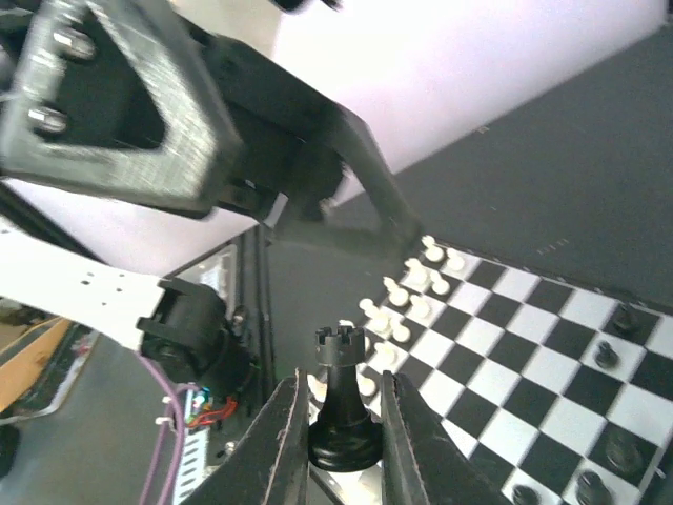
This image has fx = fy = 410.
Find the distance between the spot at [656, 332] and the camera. about 30.2 centimeters
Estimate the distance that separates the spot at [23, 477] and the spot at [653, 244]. about 82.8 centimeters
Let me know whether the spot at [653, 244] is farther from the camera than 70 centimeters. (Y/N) N
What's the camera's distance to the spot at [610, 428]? about 27.8 centimeters
